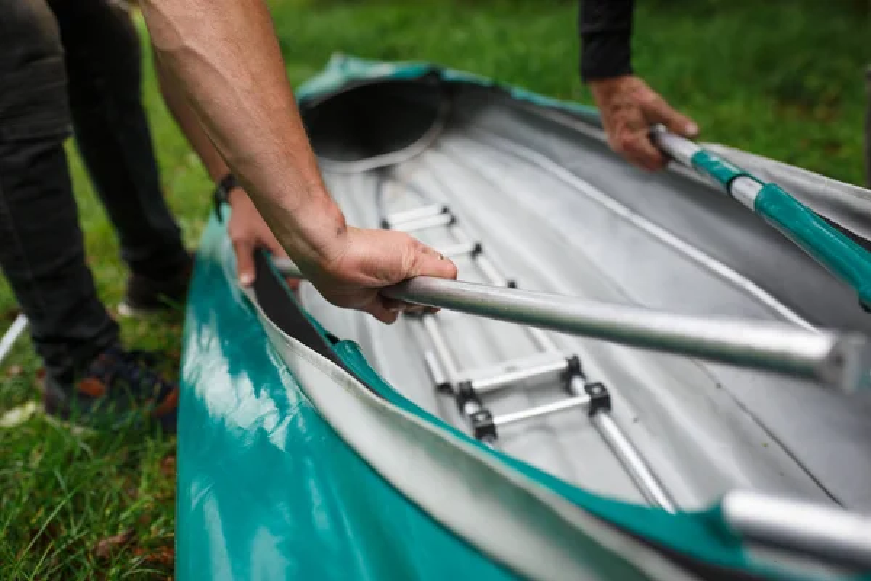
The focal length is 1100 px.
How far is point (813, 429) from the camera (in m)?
1.57
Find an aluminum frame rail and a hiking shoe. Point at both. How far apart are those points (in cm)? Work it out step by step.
Aluminum frame rail: at (516, 368), depth ≈ 176.3 cm
Hiking shoe: at (115, 392), depth ≈ 187.6 cm
Gap across the image ≈ 67.9 cm
Depth gap = 187.6 − 176.3 = 11.3 cm
Total distance = √(gap across the image² + depth gap²) = √(67.9² + 11.3²) = 68.8 cm
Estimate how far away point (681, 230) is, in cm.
197.0
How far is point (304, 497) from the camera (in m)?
1.30
